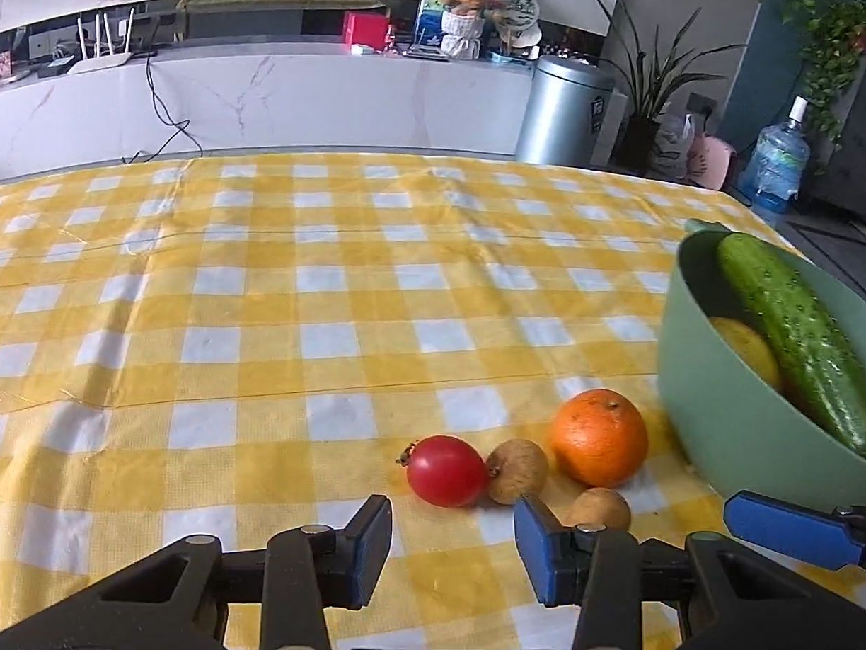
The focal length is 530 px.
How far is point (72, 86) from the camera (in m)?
1.071
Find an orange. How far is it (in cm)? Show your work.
Location: (601, 443)
Edges: (555, 453), (645, 424)
Size in the image = √((645 − 555)² + (453 − 424)²) = 95 px
Physical size ≈ 4.2 cm
Depth = focal length × physical size / size in the image = 530 × 4.2 / 95 = 23.4 cm
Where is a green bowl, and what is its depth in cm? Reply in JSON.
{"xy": [742, 437], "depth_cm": 19.4}
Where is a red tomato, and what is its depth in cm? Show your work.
Location: (448, 475)
Edges: (428, 437), (463, 506)
Size in the image = √((463 − 428)² + (506 − 437)²) = 77 px
Physical size ≈ 3.0 cm
Depth = focal length × physical size / size in the image = 530 × 3.0 / 77 = 20.6 cm
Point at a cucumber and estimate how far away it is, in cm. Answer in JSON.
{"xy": [821, 369], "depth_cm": 20.3}
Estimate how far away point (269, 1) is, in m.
1.337
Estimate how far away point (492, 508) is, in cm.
21.4
